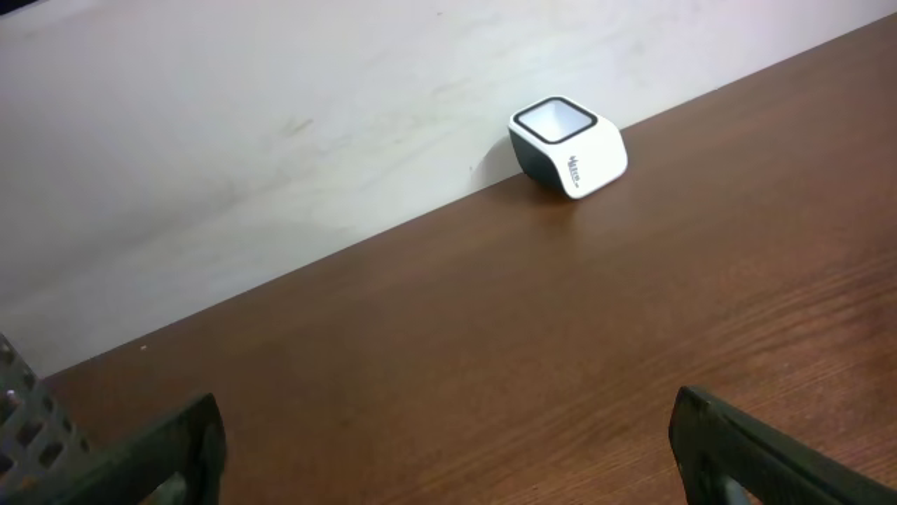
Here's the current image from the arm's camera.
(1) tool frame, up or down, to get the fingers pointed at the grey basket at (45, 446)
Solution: down
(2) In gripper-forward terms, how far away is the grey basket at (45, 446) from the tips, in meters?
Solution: 0.151
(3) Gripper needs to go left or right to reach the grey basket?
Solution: left
